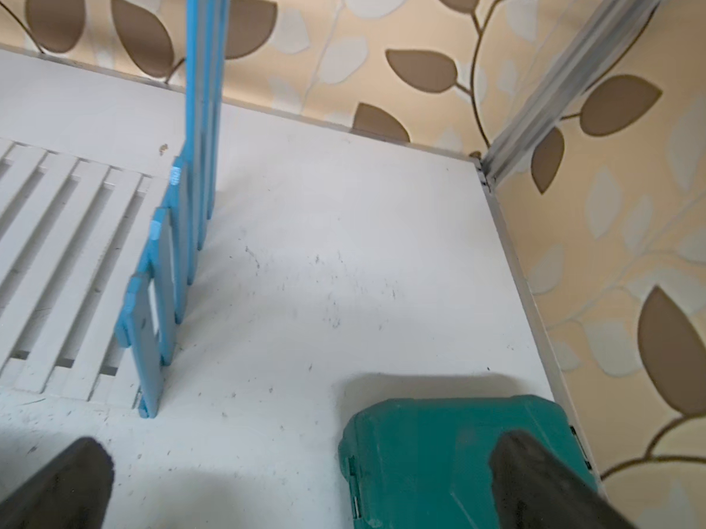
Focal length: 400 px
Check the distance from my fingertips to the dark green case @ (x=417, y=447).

about 22.9 centimeters

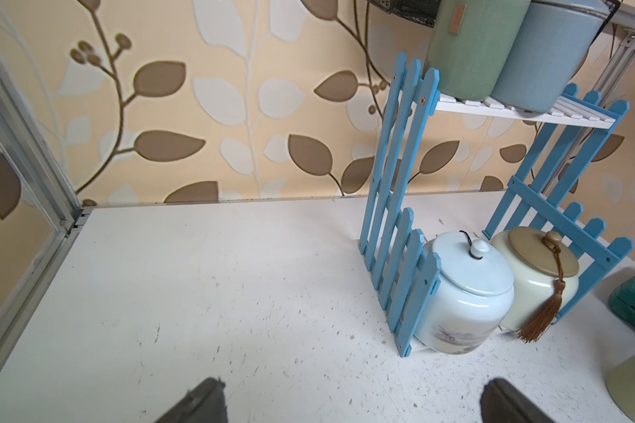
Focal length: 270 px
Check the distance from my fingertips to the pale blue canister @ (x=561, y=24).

about 34.3 centimeters

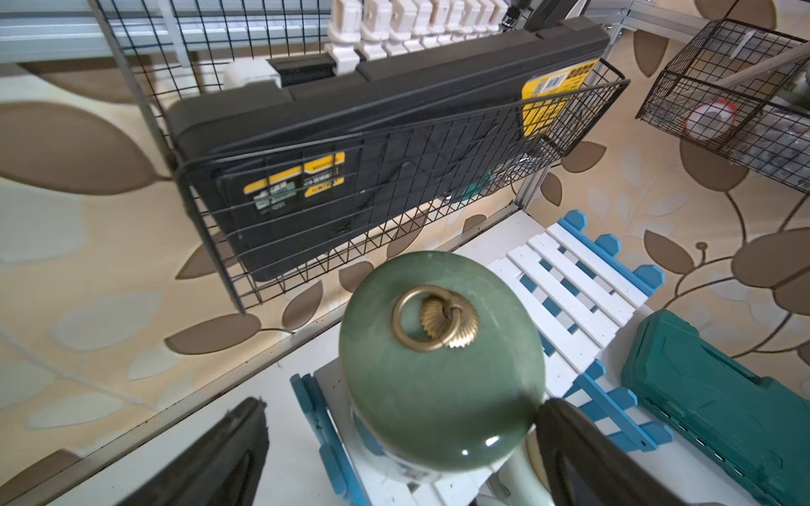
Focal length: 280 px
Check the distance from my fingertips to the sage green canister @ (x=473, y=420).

about 2.3 centimeters

